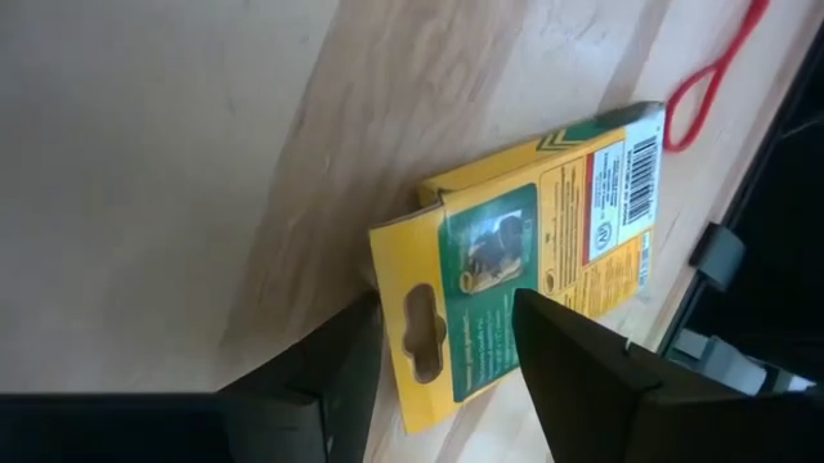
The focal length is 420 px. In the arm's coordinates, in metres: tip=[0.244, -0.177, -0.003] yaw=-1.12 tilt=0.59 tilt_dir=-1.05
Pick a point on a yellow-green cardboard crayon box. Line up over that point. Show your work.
Yellow-green cardboard crayon box: pixel (533, 220)
Where the gripper would land: (453, 308)
Error right in the picture ≈ 0.024 m
Error up in the picture ≈ 0.020 m
Picture right, in the arm's axes = (cos(yaw), sin(yaw)) = (cos(-1.12), sin(-1.12)) = (0.436, -0.900)
Picture up, in the arm's axes = (-sin(yaw), cos(yaw)) = (0.900, 0.436)
Move = error right × picture right + error up × picture up = 0.024 × (0.436, -0.900) + 0.020 × (0.900, 0.436) = (0.028, -0.013) m
Goal = tip + move = (0.244, -0.177) + (0.028, -0.013) = (0.272, -0.190) m
Length of the move = √(0.028² + (-0.013)²) = 0.031 m
Already lined up (within 0.02 m)? 0.031 ≥ 0.02, so no
